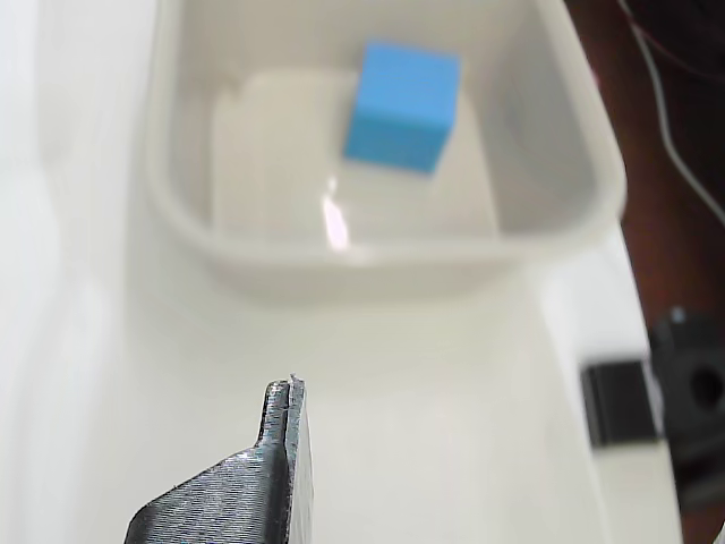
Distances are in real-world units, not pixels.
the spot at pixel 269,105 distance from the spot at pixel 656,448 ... 0.28 meters
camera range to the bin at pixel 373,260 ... 0.31 meters
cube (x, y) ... 401,103
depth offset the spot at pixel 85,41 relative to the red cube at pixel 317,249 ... not in this picture
